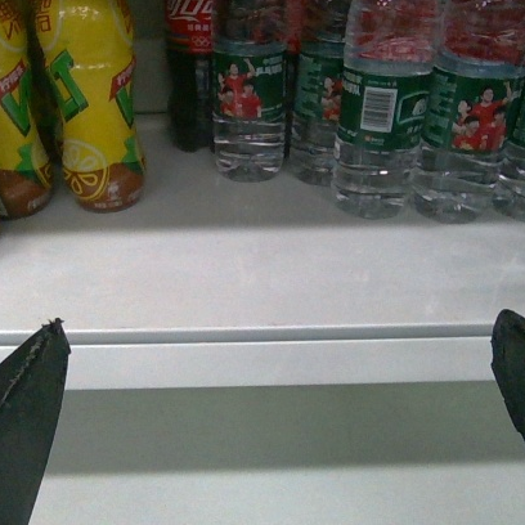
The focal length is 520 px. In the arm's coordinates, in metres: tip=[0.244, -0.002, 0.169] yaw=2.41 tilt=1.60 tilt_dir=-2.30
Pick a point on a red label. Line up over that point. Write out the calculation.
Red label: at (189, 37)
Spot straight below the gripper: below the picture
Gap right in the picture ≈ -0.044 m
Gap up in the picture ≈ 0.400 m
Picture right, in the arm's axes = (cos(yaw), sin(yaw)) = (cos(2.41), sin(2.41)) = (-0.744, 0.668)
Picture up, in the arm's axes = (-sin(yaw), cos(yaw)) = (-0.668, -0.744)
Move = gap right · picture right + gap up · picture up = -0.044 · (-0.744, 0.668) + 0.400 · (-0.668, -0.744) = (-0.234, -0.327) m
Target = tip + move = (0.244, -0.002) + (-0.234, -0.327) = (0.010, -0.329) m
Length of the move = √((-0.234)² + (-0.327)²) = 0.402 m
Lined up already (within 0.02 m)? 0.402 ≥ 0.02, so no
